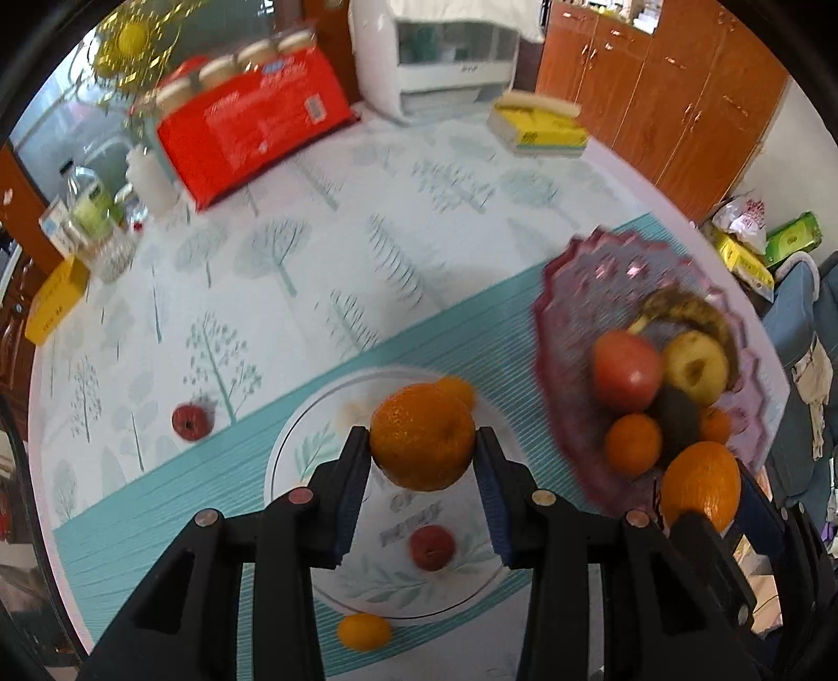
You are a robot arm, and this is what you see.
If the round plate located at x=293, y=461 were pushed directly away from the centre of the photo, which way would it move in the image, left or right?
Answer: Left
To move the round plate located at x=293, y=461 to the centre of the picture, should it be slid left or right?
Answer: Right
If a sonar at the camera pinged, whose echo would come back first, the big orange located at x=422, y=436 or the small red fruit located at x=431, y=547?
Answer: The big orange
